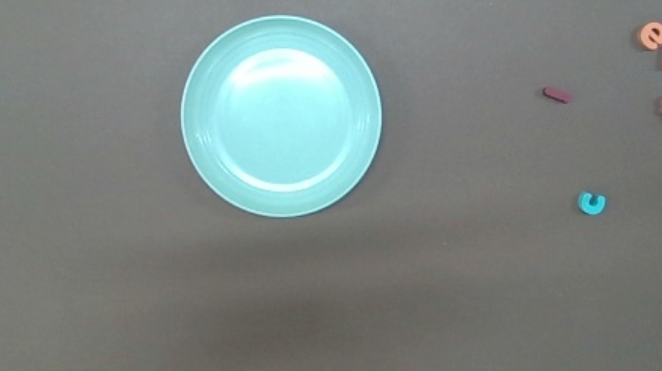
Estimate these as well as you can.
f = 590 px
what is distance of the green plate to the camera
(in meters) Answer: 0.592
In the real world, how wide is the green plate (meters)? Answer: 0.196
